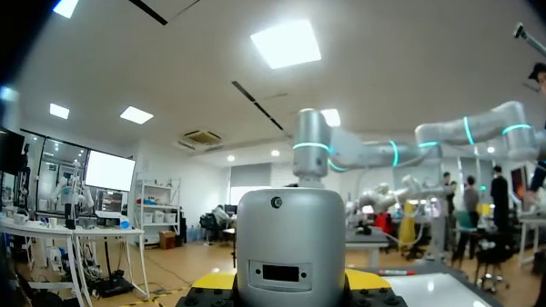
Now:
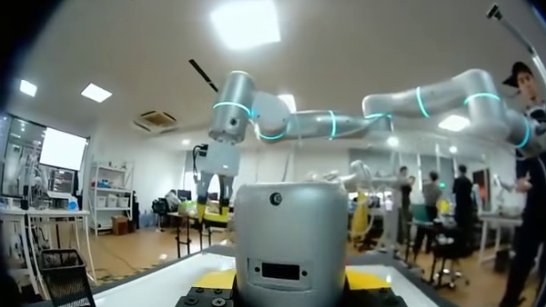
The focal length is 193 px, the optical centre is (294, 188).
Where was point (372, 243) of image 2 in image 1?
[419, 252]
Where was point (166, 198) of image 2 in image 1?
[213, 213]
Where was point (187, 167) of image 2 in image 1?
[233, 182]
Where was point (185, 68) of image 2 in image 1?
[227, 90]
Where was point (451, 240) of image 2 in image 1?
[493, 244]
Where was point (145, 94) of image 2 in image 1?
[188, 114]
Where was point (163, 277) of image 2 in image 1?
hidden
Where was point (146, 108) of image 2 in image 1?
[190, 128]
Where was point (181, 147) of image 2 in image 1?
[226, 164]
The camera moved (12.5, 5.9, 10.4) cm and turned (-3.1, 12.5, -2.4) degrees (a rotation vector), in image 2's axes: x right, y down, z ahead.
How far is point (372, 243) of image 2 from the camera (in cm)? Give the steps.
In image 1: (419, 252)
Lens distortion: too large to triangulate
Depth ≈ 342.8 cm
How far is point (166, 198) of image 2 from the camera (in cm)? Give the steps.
In image 1: (213, 213)
Lens distortion: too large to triangulate
Depth ≈ 421.8 cm
